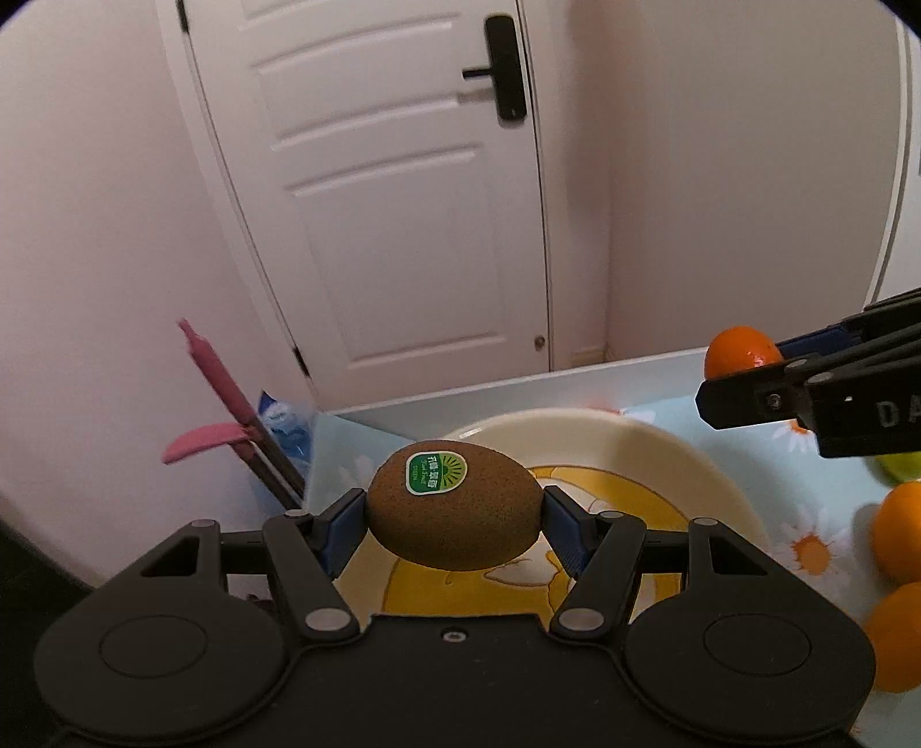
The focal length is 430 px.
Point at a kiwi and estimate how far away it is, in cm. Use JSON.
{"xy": [442, 512], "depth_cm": 12.8}
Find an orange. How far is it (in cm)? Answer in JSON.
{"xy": [740, 349], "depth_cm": 13.1}
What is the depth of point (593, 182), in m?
0.976
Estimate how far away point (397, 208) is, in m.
0.993
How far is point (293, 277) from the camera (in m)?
1.084
